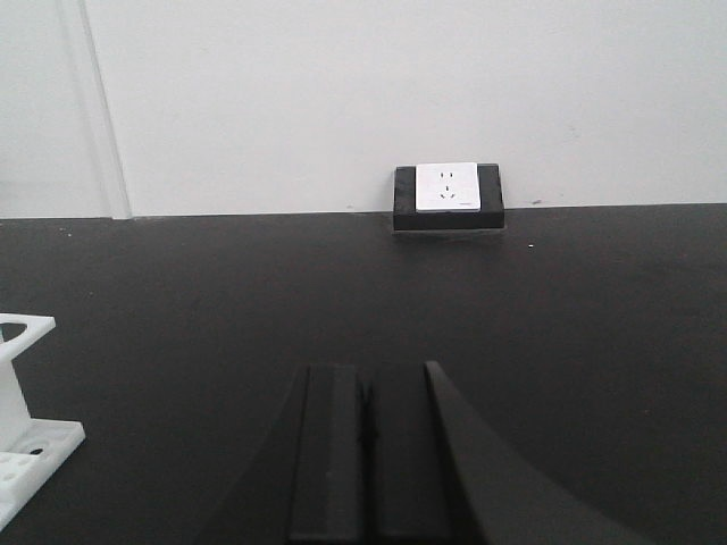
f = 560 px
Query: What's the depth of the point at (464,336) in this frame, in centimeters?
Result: 47.8 cm
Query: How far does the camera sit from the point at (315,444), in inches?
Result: 3.4 in
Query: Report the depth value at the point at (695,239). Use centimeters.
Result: 63.6 cm
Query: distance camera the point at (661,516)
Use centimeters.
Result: 30.1 cm
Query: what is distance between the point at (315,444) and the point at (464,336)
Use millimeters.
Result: 403 mm
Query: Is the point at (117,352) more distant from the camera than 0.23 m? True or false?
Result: true
